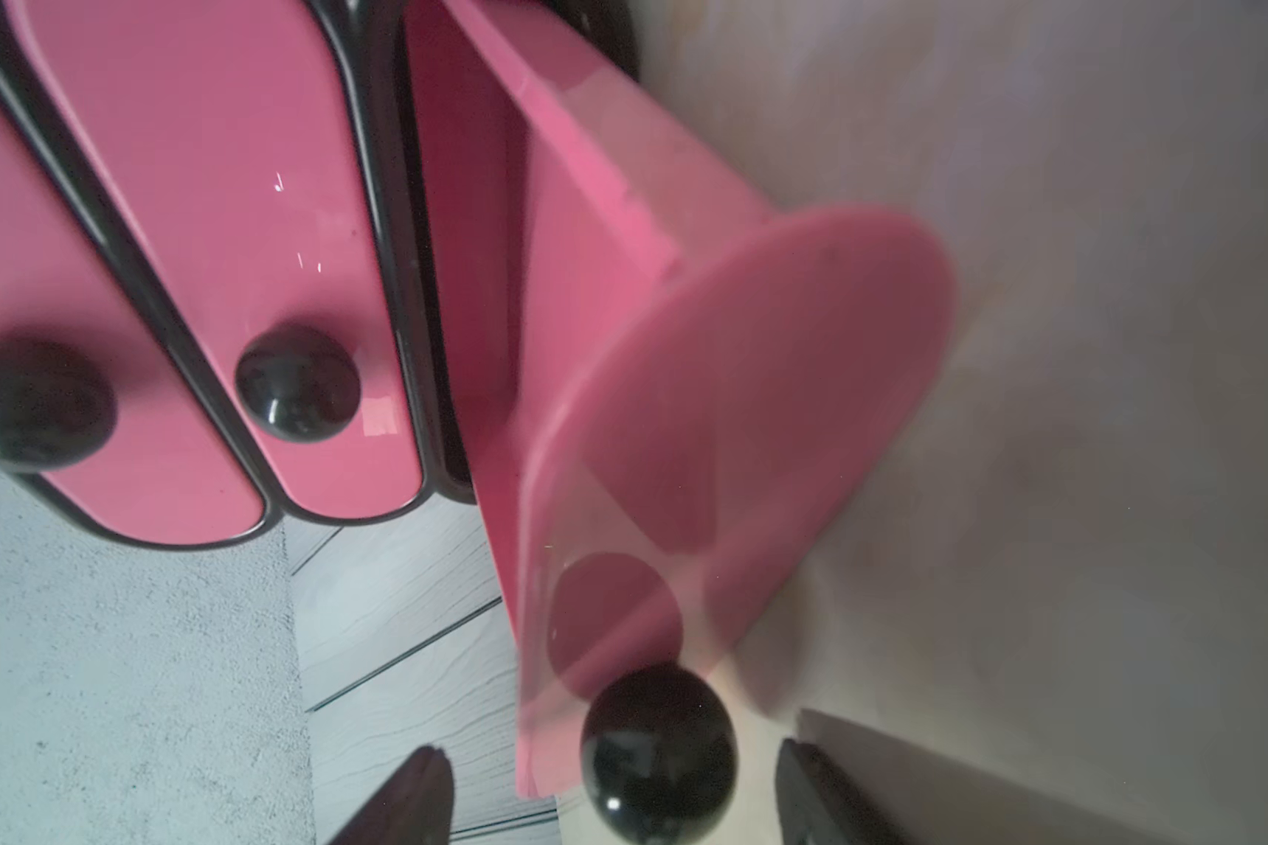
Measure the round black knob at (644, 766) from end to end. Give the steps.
True size ≈ 2.7 cm
Endpoints: (587, 793), (733, 726)
Apparent size = √((733 - 587)² + (793 - 726)²) = 161 px
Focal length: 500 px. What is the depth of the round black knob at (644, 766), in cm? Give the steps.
Depth = focal length × true size / apparent size = 500 × 2.7 / 161 = 8.4 cm
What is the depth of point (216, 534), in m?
0.189
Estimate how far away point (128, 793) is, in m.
0.433
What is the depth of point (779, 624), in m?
0.096
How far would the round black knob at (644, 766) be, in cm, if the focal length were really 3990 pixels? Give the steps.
Depth = focal length × true size / apparent size = 3990 × 2.7 / 161 = 66.9 cm
